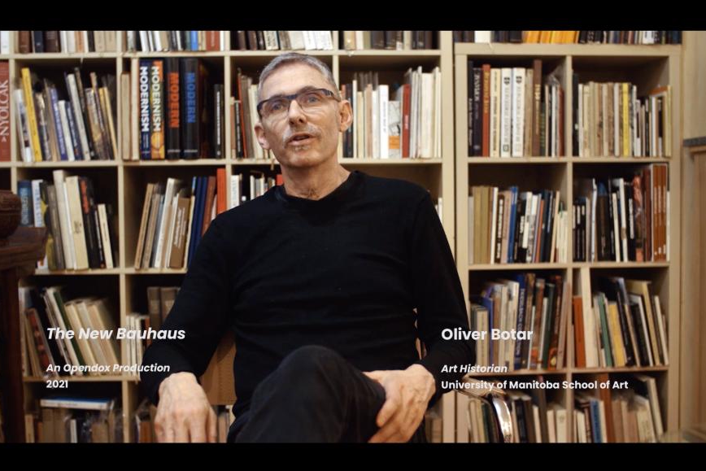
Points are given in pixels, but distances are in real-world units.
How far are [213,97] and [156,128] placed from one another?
0.20 m

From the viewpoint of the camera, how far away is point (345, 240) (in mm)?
1297

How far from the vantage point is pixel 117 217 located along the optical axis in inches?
74.8

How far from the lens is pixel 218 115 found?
1.79 m

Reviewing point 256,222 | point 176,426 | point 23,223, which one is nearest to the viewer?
point 176,426

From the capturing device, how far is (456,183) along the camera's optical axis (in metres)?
1.84

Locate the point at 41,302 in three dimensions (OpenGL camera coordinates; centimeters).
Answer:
(-93, -20, -175)

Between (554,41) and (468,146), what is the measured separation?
41 centimetres

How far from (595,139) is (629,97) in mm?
167

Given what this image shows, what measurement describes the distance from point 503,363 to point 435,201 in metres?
0.55

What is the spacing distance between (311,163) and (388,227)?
224 mm

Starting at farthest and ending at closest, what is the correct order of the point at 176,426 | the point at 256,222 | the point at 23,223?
1. the point at 23,223
2. the point at 256,222
3. the point at 176,426

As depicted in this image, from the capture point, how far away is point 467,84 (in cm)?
182

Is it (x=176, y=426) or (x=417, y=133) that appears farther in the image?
(x=417, y=133)

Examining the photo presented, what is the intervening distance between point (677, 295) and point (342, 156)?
3.74 feet

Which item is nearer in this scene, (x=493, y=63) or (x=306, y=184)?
(x=306, y=184)

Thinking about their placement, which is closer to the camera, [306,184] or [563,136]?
[306,184]

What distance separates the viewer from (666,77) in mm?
1843

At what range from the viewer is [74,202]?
1781 mm

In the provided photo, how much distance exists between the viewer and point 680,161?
5.98 feet

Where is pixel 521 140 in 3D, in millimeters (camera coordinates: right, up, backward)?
(521, 294, -1821)

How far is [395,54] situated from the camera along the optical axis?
1.79 metres

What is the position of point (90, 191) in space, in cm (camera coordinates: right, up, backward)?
(-80, 13, -180)
